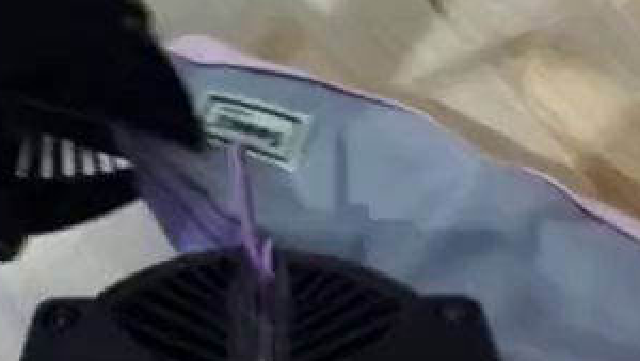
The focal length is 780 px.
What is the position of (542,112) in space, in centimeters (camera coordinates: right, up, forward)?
(7.8, 2.4, 28.6)

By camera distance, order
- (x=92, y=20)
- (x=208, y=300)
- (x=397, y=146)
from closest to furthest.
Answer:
1. (x=208, y=300)
2. (x=92, y=20)
3. (x=397, y=146)

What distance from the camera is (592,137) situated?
11.13 inches

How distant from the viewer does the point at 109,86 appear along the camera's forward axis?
21.1 centimetres

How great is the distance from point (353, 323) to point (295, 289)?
17mm

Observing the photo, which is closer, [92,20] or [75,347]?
[75,347]

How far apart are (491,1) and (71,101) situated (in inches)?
6.08

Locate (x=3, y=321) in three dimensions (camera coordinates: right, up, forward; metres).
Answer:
(-0.157, -0.070, 0.373)

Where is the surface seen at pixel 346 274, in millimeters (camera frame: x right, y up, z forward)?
(5, -20, 165)

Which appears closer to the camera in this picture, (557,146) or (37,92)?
(37,92)

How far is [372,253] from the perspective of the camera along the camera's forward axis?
0.778 feet

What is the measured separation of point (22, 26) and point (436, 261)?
5.27 inches

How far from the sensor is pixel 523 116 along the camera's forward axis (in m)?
0.288

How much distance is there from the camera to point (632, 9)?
0.273m

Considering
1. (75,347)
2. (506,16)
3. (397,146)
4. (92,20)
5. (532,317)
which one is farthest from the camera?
(506,16)

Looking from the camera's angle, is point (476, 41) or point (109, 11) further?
point (476, 41)

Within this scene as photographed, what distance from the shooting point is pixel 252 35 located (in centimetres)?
31.1

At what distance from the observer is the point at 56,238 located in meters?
0.355

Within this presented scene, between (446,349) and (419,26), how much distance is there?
17.7cm

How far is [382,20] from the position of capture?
0.296 m

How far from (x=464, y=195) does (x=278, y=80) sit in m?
0.072

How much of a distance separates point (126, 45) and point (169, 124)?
0.037 meters

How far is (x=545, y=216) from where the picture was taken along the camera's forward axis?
0.237 meters
